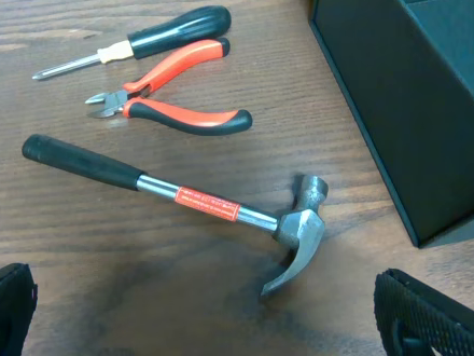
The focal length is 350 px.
So that the arms' paths don't cross, which object should the left-hand arm in the image handle, the hammer located at (295, 228) or the screwdriver located at (201, 23)?

the screwdriver

If a crop box centered on the hammer located at (295, 228) were slid until it was centered on the red-handled pliers located at (125, 101), would it slide left or right?

left

If a robot told to pick up whichever of the red-handled pliers located at (125, 101) or the screwdriver located at (201, 23) is on the right grabbed the wrong one, which did it grab?

the red-handled pliers

